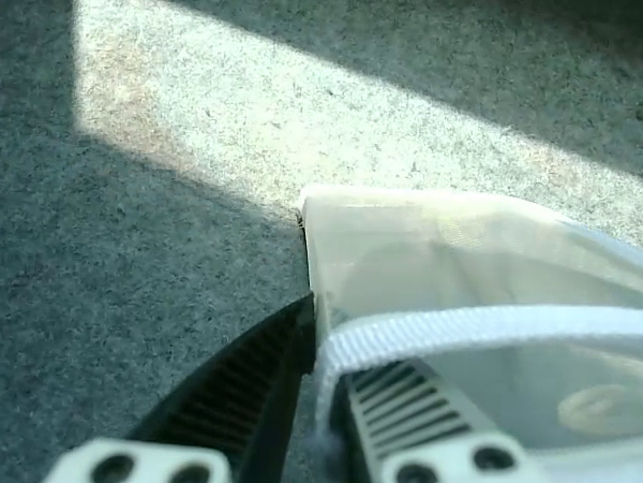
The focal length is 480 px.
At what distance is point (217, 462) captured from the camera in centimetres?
7.3

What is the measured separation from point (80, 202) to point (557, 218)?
0.286 m

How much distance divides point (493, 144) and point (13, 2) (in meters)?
0.329

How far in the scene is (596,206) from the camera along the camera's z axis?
0.298m

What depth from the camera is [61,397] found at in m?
0.263

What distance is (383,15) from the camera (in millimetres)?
327

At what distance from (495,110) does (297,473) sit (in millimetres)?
248

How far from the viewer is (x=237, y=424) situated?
0.088 meters

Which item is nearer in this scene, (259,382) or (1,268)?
(259,382)

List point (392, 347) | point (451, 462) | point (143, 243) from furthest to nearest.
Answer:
point (143, 243) → point (392, 347) → point (451, 462)

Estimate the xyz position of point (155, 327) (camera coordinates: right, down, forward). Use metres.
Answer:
(-0.092, 0.048, 0.273)

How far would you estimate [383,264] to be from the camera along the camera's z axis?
268 millimetres

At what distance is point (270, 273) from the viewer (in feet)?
0.926

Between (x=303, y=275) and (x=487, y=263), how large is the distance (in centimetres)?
10.3

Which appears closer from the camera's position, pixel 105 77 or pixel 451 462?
pixel 451 462

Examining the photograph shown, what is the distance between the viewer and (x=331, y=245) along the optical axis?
0.902 ft

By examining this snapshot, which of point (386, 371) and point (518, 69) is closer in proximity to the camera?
point (386, 371)

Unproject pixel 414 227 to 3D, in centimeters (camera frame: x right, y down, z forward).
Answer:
(5.3, -0.8, 27.8)

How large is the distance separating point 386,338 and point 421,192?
8.12 inches

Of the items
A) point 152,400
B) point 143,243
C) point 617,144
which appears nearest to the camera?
point 152,400

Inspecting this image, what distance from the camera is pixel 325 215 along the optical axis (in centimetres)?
28.7

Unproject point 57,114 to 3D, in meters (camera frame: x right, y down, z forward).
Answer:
(-0.164, -0.079, 0.304)
